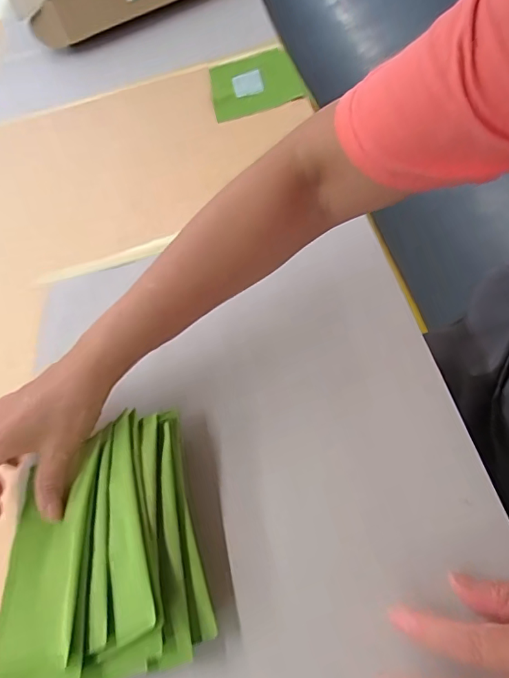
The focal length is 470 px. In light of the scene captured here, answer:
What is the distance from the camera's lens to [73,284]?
51.2 cm

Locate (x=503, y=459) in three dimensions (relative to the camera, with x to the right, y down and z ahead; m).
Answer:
(0.228, 0.109, 0.432)

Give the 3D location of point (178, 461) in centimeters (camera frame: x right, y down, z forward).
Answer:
(-5.7, 9.2, 37.2)

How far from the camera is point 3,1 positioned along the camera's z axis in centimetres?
99.4

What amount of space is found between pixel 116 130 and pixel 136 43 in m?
0.292

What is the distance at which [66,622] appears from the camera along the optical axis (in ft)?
1.132

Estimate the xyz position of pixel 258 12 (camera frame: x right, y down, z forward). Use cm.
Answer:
(0.8, -64.7, 88.5)

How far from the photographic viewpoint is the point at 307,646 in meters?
0.338

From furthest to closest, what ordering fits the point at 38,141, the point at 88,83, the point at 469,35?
the point at 88,83 > the point at 38,141 > the point at 469,35

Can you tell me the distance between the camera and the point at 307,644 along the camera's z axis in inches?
13.33

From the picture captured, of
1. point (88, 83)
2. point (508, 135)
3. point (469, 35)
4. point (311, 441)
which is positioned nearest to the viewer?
point (469, 35)

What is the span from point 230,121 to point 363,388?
421 millimetres

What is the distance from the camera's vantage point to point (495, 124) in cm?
24.9

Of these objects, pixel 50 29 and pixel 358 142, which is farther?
pixel 50 29

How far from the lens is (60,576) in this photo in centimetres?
36.4

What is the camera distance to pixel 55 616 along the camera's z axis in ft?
1.155

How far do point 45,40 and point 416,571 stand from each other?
0.962 metres

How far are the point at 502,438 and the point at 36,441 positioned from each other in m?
0.397

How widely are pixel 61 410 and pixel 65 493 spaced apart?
7.1 cm

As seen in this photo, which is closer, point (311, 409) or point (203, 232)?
point (203, 232)

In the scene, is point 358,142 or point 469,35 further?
point 358,142

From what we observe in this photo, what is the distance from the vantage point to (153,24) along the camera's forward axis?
2.689ft

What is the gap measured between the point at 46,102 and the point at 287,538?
0.902 meters
